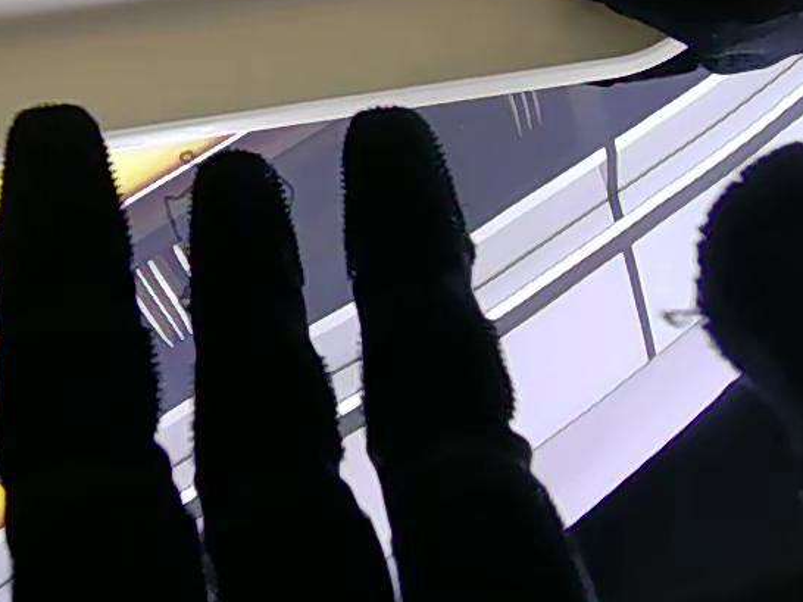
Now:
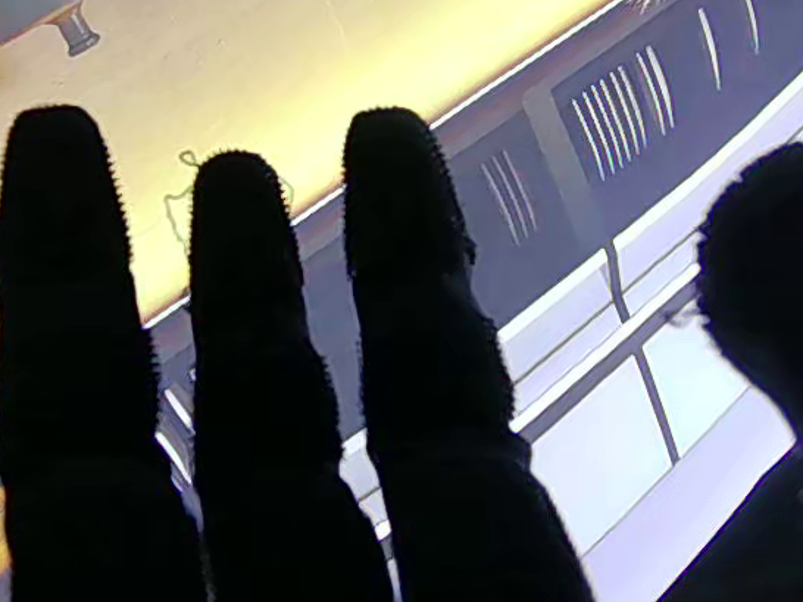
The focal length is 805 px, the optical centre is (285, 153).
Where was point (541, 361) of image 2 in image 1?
[531, 251]
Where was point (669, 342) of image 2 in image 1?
[658, 242]
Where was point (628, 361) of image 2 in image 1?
[616, 257]
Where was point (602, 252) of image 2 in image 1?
[602, 151]
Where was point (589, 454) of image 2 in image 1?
[569, 341]
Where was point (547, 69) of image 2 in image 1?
out of view
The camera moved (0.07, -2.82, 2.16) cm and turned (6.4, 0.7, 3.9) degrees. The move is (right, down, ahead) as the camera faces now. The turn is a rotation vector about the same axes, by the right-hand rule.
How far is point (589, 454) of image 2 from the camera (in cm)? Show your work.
Match in image 1: (569, 341)
Lens distortion: small
Without the rotation = (569, 341) rotated by (-6.4, -0.7, -3.9) degrees = (582, 417)
Shift in y = 417 - 454 = -37 px
Pixels from centre = 417 - 153 = 264 px
Depth = (focal length * move down - pixels from centre * move ahead) / shift = (805 * (-2.82) - 264 * 2.16) / (-37) = (-2270.1 - 570.24) / (-37) = -2840.34 / (-37) = 76.8 cm
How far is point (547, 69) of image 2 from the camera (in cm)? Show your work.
Match in image 1: out of view, so can't triangulate
Estimated depth ~ 67.6 cm
